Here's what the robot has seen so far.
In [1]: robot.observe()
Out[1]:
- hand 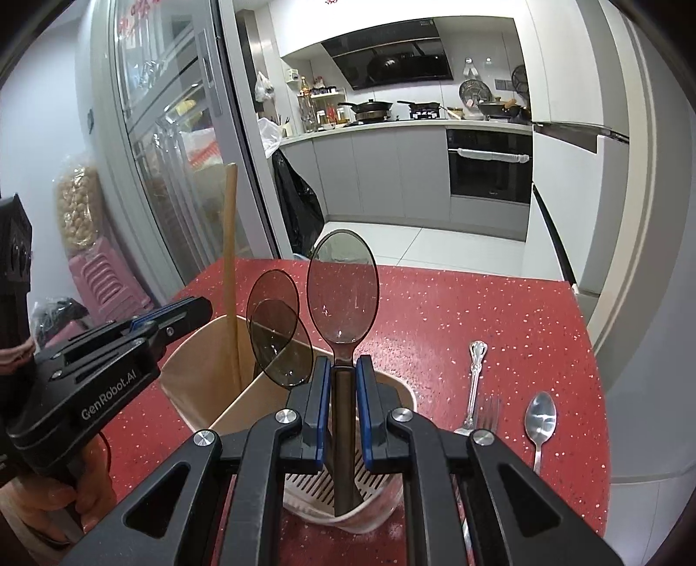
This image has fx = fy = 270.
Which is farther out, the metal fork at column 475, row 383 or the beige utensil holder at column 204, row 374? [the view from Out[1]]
the metal fork
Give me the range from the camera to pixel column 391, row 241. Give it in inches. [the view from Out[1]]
70 in
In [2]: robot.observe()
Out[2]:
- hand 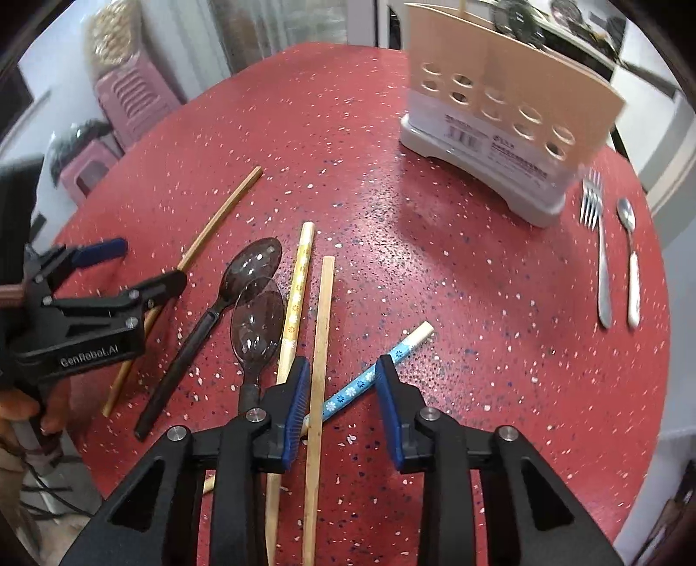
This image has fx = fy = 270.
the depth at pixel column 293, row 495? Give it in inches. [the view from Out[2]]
4 in
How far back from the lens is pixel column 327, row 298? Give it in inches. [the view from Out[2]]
6 in
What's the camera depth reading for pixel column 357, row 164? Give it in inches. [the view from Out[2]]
8 in
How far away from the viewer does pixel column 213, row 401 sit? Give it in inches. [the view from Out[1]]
7 in
